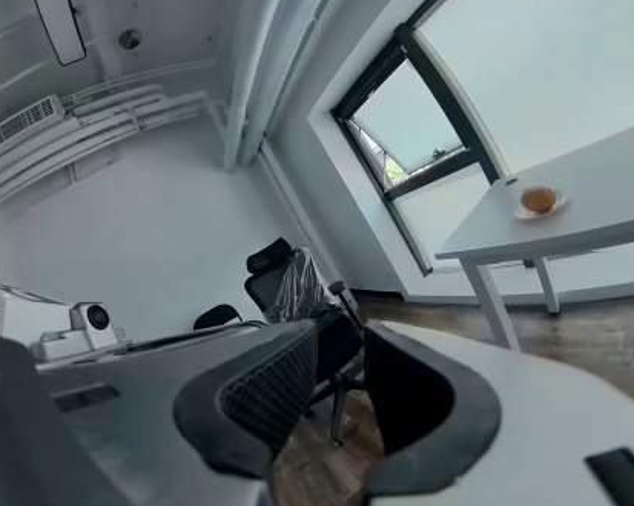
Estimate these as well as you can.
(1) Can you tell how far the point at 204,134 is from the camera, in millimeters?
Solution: Approximately 2256 millimeters.
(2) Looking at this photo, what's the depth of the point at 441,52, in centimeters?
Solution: It's roughly 86.3 centimeters from the lens.
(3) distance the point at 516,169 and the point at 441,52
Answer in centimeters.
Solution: Somewhere around 78.7 centimeters.
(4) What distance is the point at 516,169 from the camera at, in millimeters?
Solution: The camera is 950 millimeters from the point at 516,169.
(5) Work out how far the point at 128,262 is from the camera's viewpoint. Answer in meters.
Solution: Roughly 2.024 meters from the viewpoint.
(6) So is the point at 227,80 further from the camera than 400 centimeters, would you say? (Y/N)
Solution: N.
